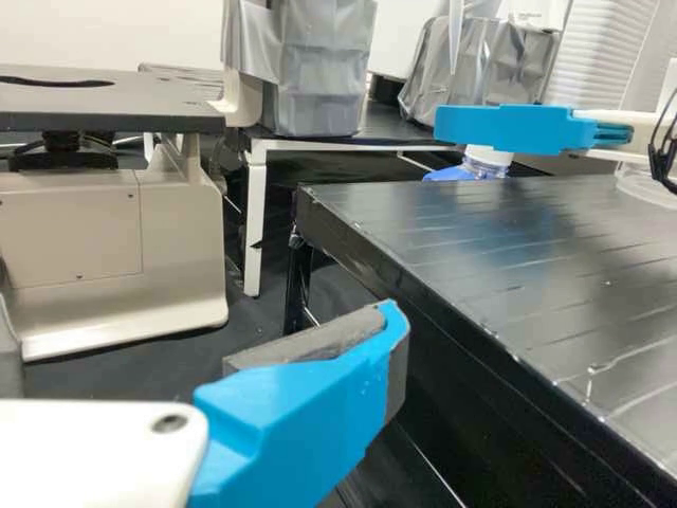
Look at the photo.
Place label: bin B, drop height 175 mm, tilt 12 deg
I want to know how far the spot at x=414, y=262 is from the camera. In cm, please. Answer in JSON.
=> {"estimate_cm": 20.2}
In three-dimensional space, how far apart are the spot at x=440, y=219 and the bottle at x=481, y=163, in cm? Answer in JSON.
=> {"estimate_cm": 14.1}
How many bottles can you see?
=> There's one bottle in view.
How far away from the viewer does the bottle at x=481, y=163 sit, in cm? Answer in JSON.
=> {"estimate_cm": 37.4}
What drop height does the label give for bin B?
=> 175 mm
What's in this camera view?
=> A blue gripper finger with dark padding sits in front of a shiny black-covered table, with another blue-tipped piece above the table, a bottle behind it, and beige equipment and grey-wrapped objects in the background.
